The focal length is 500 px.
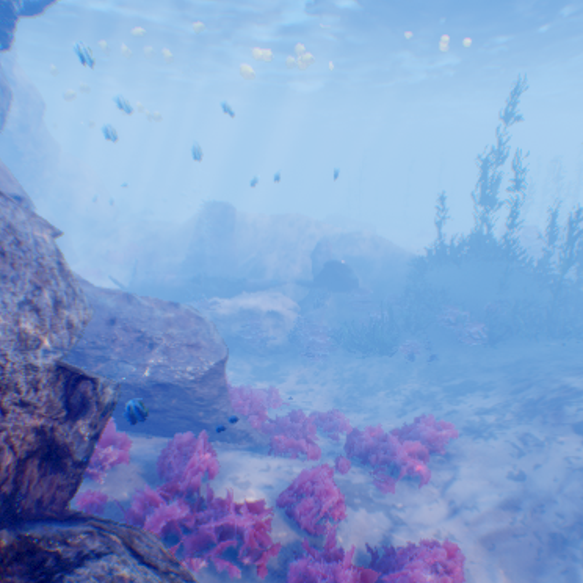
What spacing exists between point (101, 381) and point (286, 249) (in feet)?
62.5

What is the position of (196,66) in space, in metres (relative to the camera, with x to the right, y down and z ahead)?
(-6.92, -16.51, 42.28)

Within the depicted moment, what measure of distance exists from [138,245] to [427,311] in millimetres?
19476

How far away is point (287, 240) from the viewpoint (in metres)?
28.1

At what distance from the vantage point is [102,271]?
29.4 meters

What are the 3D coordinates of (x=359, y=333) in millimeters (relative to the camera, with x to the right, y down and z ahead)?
(2725, 1730, 19487)

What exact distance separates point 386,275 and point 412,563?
1779cm

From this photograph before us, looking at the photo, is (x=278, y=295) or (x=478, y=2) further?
(x=478, y=2)

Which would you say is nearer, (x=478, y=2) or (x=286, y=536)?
(x=286, y=536)

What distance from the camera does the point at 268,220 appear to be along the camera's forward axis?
96.6 ft

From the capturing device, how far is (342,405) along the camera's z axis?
640 inches

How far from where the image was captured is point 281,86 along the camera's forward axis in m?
50.5

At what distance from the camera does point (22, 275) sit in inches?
212

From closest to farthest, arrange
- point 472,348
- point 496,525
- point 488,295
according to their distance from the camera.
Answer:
1. point 496,525
2. point 472,348
3. point 488,295

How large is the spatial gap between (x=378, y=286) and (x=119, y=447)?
55.8 feet

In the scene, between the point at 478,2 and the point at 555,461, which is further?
the point at 478,2

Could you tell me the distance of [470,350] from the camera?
17.7 m

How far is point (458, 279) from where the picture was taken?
2079 centimetres

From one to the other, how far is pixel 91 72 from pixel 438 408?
44.2 m

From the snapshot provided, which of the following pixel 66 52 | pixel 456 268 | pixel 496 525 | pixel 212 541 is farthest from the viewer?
pixel 66 52

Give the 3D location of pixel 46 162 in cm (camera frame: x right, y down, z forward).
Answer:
(-1306, -659, 2986)

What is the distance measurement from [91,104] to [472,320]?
192ft

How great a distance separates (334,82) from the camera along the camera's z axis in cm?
4680
